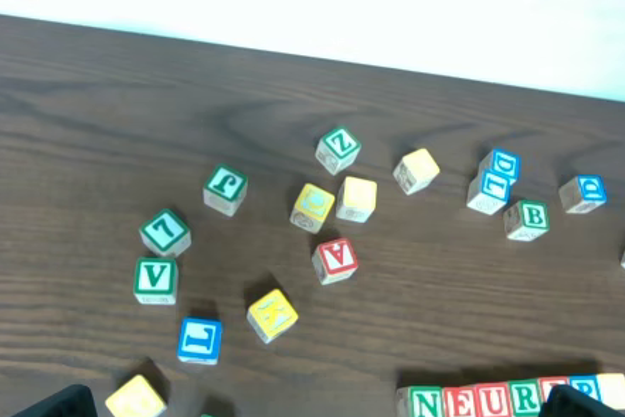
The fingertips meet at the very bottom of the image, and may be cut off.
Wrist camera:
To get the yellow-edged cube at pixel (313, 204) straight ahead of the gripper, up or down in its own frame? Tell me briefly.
Shift down.
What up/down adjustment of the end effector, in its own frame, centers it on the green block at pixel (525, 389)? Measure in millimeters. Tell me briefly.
Move the gripper 208 millimeters down.
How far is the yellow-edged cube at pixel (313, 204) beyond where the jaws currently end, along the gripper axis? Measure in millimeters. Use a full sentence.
Along the gripper's pointing direction, the yellow-edged cube at pixel (313, 204) lies ahead of the fingertips by 320 millimeters.
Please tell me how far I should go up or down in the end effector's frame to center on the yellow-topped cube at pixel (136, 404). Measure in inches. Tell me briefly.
It's 6.8 inches down in the gripper's frame.
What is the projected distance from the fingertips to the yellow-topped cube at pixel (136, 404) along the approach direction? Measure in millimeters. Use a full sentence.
The axial distance from the jaws to the yellow-topped cube at pixel (136, 404) is 175 millimeters.
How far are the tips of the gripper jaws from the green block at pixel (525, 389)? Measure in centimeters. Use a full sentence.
The green block at pixel (525, 389) sits 35.7 centimeters from the gripper's fingertips.
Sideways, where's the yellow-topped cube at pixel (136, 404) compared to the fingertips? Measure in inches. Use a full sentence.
To be in line with the yellow-topped cube at pixel (136, 404), the fingertips should slide 5.0 inches left.
